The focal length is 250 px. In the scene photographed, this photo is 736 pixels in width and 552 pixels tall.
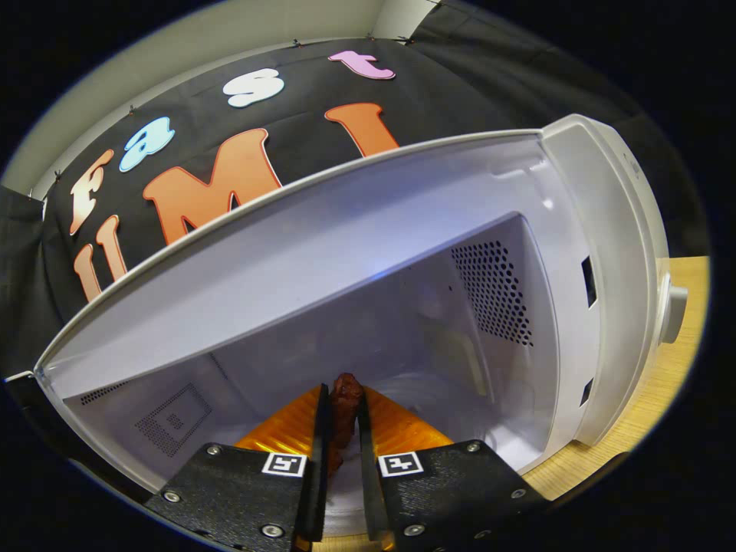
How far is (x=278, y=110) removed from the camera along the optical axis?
1.509ft

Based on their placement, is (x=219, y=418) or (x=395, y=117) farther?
(x=395, y=117)

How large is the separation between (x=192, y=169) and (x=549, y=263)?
26.00 inches

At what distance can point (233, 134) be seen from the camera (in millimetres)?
439

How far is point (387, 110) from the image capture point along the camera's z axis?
1.693ft

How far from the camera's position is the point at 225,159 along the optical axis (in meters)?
0.438

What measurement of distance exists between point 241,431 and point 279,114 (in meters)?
0.728

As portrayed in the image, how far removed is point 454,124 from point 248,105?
579 millimetres

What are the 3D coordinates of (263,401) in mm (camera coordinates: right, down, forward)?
(-125, 177, 246)

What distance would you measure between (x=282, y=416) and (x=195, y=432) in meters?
0.180

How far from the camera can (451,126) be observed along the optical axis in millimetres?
546

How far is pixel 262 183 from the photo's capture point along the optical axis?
45.8 cm

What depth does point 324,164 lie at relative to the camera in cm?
48.5

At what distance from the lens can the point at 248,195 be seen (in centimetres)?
45.3

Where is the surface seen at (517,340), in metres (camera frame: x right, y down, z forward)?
(0.073, 0.034, 0.098)

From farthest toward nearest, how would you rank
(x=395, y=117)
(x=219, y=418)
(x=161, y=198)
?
1. (x=395, y=117)
2. (x=161, y=198)
3. (x=219, y=418)
